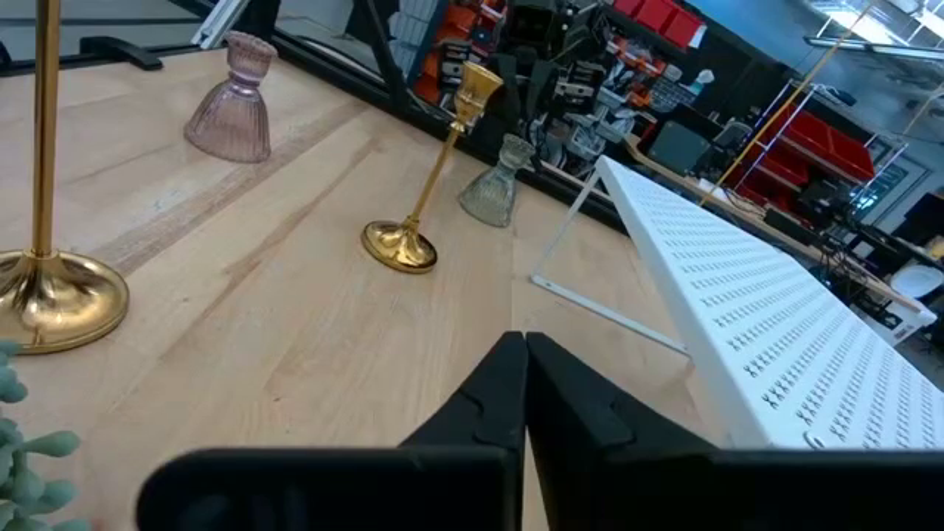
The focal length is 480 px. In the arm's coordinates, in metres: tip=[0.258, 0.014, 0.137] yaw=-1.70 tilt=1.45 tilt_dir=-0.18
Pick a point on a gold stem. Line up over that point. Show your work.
Gold stem: at (40, 229)
Going straight down, the gripper lands: below the picture
Gap right in the picture ≈ -0.181 m
Gap up in the picture ≈ 0.109 m
Picture right, in the arm's axes = (cos(yaw), sin(yaw)) = (cos(-1.70), sin(-1.70)) = (-0.129, -0.992)
Picture up, in the arm's axes = (-sin(yaw), cos(yaw)) = (0.992, -0.129)
Move = gap right × picture right + gap up × picture up = -0.181 × (-0.129, -0.992) + 0.109 × (0.992, -0.129) = (0.131, 0.165) m
New position = tip + move = (0.258, 0.014) + (0.131, 0.165) = (0.389, 0.179) m
Distance to move = √(0.131² + 0.165²) = 0.211 m
Lined up already (within 0.02 m)? 0.211 ≥ 0.02, so no
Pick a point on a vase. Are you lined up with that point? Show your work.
Vase: at (227, 126)
Going straight down, the gripper lands: below the picture
Gap right in the picture ≈ -0.194 m
Gap up in the picture ≈ 0.320 m
Picture right, in the arm's axes = (cos(yaw), sin(yaw)) = (cos(-1.70), sin(-1.70)) = (-0.129, -0.992)
Picture up, in the arm's axes = (-sin(yaw), cos(yaw)) = (0.992, -0.129)
Move = gap right × picture right + gap up × picture up = -0.194 × (-0.129, -0.992) + 0.320 × (0.992, -0.129) = (0.342, 0.151) m
New position = tip + move = (0.258, 0.014) + (0.342, 0.151) = (0.600, 0.165) m
Distance to move = √(0.342² + 0.151²) = 0.374 m
Lined up (within 0.02 m)? 0.374 ≥ 0.02, so no
